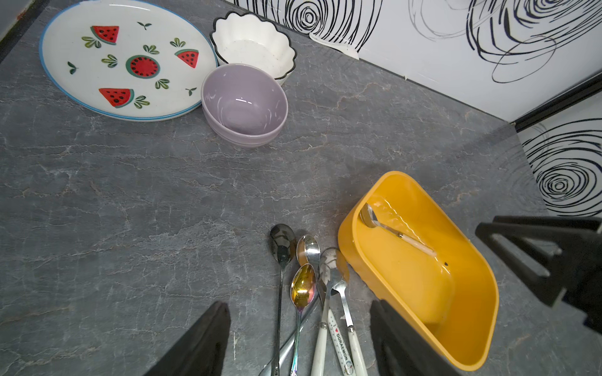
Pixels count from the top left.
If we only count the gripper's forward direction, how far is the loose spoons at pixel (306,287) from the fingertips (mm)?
129

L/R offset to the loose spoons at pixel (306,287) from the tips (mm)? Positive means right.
+10

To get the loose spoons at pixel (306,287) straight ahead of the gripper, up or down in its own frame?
down

